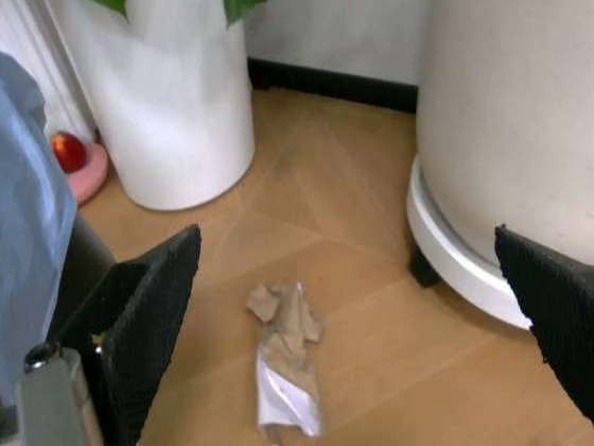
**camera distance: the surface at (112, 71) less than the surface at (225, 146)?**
Yes

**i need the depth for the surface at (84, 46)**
About 0.628 metres

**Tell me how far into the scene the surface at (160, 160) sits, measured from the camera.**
About 0.726 metres

